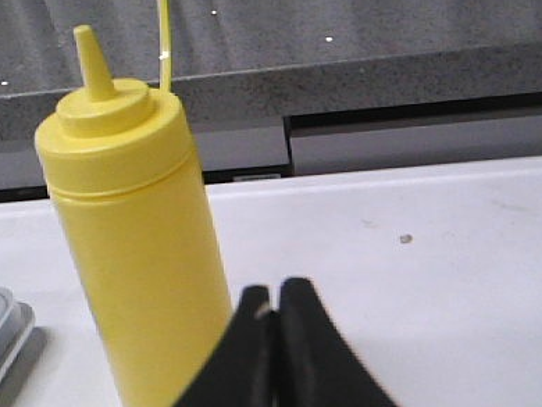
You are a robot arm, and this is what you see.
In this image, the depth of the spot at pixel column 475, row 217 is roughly 0.46 m.
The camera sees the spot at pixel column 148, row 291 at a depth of 0.29 m.
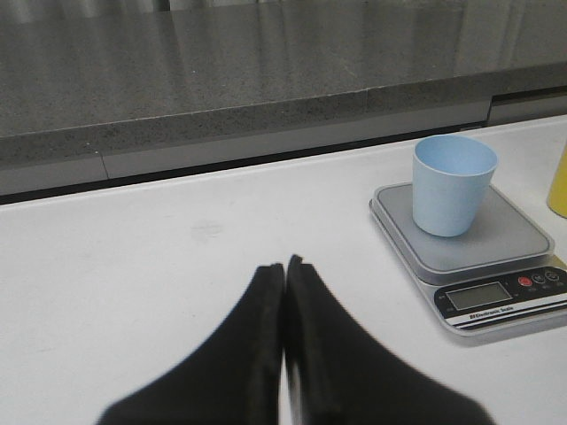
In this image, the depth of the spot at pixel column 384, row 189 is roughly 0.51 m.
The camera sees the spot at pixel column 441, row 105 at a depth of 0.68 m.
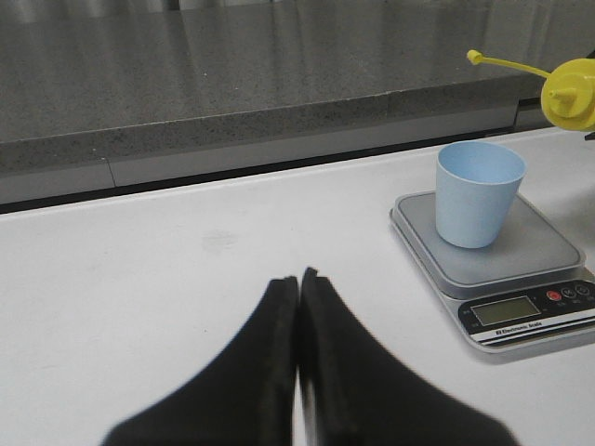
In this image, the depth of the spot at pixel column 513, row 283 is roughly 0.41 m.
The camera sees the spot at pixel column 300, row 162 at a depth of 0.66 m.
